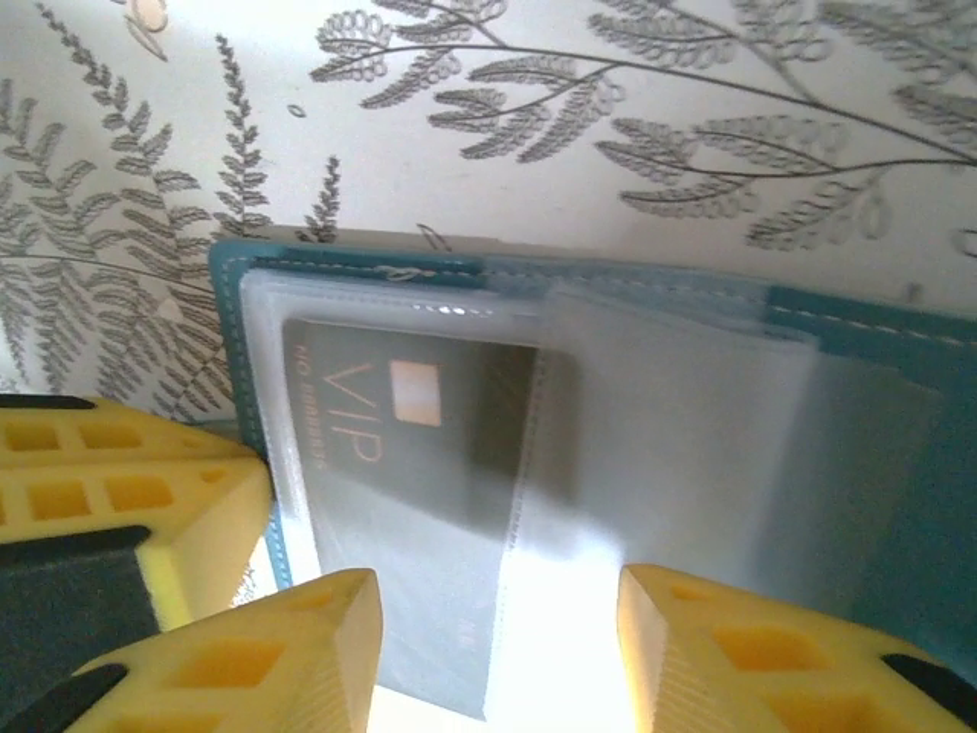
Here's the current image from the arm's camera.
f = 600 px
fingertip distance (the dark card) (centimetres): 3.4
